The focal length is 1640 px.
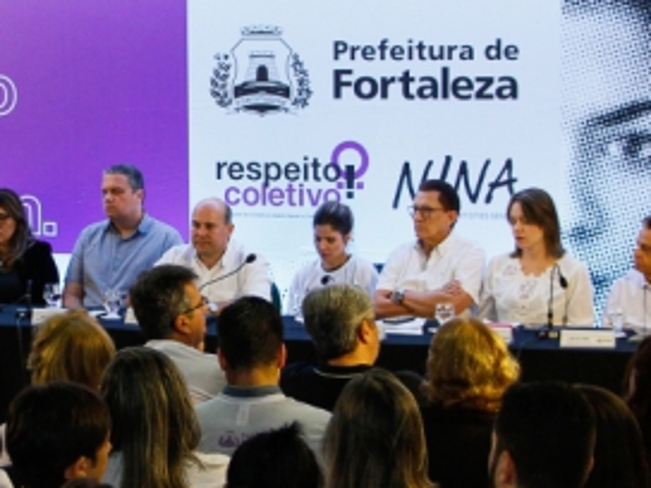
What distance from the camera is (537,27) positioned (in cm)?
826

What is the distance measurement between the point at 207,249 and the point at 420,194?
99cm

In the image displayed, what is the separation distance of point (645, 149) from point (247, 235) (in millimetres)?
2093

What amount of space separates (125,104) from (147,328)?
375 centimetres

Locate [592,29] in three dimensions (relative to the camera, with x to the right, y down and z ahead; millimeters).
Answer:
(1304, -1054, 8205)

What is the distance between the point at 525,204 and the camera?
7.17m

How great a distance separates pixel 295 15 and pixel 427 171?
42.5 inches

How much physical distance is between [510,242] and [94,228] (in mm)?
2114

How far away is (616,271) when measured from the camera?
8.25 m

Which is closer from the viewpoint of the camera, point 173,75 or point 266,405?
point 266,405

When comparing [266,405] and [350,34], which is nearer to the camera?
[266,405]

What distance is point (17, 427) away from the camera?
11.3 ft

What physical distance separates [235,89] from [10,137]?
137 cm

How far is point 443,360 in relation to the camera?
4.33 m

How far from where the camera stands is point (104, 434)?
3.50 meters

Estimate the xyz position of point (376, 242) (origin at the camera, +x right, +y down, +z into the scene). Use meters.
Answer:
(0.26, -0.01, 8.55)

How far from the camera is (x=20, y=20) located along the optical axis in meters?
9.06

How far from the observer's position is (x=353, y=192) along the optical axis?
28.1 feet

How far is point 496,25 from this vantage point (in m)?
8.32

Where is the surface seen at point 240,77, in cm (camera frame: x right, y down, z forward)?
(-45, -89, 871)
